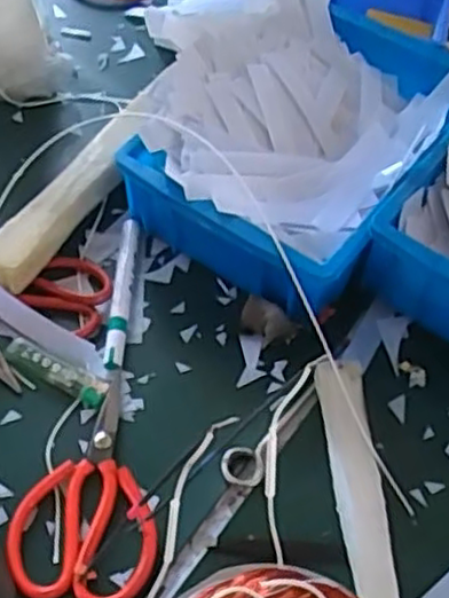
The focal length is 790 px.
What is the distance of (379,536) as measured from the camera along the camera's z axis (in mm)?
513

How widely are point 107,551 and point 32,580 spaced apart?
0.049 m

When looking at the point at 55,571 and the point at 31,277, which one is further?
the point at 31,277

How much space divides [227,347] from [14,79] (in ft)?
1.086

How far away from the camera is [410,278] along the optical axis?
1.884ft

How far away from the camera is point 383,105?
2.269 feet

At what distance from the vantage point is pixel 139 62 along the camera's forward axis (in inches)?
31.55

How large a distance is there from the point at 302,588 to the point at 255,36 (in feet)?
1.544

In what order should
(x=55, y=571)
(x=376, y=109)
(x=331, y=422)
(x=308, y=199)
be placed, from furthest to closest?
1. (x=376, y=109)
2. (x=308, y=199)
3. (x=331, y=422)
4. (x=55, y=571)

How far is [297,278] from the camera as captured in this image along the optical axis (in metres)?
0.570

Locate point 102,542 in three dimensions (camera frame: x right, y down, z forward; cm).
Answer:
(-8.0, 15.9, 51.4)

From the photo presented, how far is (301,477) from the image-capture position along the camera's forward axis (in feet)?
1.815

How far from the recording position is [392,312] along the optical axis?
2.058ft

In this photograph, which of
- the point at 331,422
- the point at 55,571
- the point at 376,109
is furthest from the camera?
the point at 376,109

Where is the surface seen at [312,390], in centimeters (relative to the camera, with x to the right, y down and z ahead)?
(6.5, 6.7, 58.6)

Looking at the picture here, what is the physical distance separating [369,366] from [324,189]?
0.145 m

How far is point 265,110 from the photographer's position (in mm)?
651

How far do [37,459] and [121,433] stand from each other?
0.061 m

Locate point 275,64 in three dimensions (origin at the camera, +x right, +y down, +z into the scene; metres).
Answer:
(0.043, -0.198, 0.678)

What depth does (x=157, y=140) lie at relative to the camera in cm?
62.3

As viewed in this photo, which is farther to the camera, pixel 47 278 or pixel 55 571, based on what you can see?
pixel 47 278

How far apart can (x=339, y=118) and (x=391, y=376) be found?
231mm
